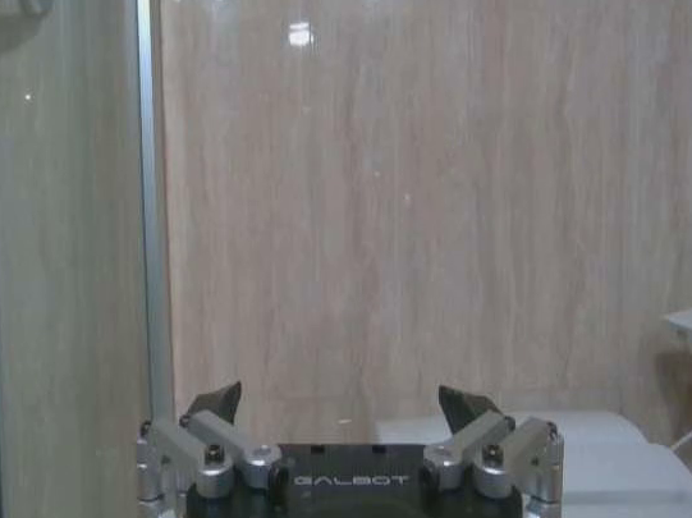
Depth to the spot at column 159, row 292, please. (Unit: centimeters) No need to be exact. 74cm
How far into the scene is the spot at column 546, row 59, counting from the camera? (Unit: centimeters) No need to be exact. 80cm
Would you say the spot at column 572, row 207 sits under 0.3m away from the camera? no
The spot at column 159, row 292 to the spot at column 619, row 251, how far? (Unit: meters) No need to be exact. 0.87m
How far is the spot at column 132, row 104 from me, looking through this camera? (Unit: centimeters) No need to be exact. 70cm
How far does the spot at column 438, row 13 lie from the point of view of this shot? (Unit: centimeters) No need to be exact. 79cm
